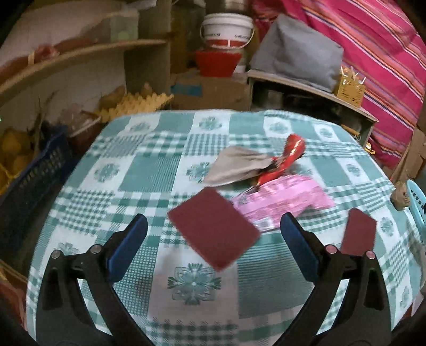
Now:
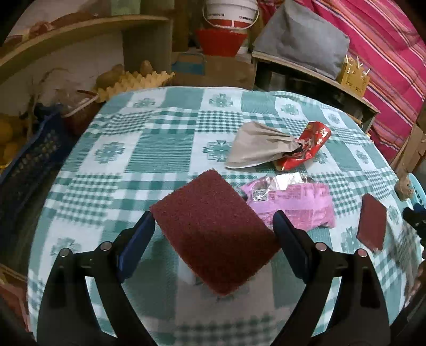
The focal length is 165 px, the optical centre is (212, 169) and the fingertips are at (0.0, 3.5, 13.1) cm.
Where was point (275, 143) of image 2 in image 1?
[249, 161]
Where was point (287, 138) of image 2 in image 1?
[261, 156]
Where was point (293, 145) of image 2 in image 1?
[266, 163]
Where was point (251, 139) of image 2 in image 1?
[229, 160]
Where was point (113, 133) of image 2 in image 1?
[110, 155]
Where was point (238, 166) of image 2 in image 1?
[215, 185]
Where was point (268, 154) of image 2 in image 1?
[241, 172]
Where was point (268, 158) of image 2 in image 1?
[242, 175]
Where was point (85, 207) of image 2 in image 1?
[83, 218]
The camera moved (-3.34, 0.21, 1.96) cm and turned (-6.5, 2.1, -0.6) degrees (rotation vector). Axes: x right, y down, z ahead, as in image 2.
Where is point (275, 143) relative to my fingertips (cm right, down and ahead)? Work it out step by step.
In image 1: (249, 161)
Lens distortion: too large to triangulate
Depth by eye ≈ 17.8 cm
Right of the camera ≈ 7.2 cm
Down from the camera ≈ -3.0 cm
From the fingertips = (right, down, depth) - fingertips = (7.2, -3.0, 17.8) - (0.0, 3.5, 13.1) = (7.2, -6.5, 4.7) cm
Between the fingers? no
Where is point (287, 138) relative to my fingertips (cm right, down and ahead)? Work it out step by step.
In image 1: (261, 156)
Lens distortion: too large to triangulate
Depth by eye ≈ 17.7 cm
Right of the camera ≈ 8.8 cm
Down from the camera ≈ -3.7 cm
From the fingertips = (right, down, depth) - fingertips = (8.8, -3.7, 17.7) - (0.0, 3.5, 13.1) = (8.8, -7.2, 4.6) cm
Between the fingers? no
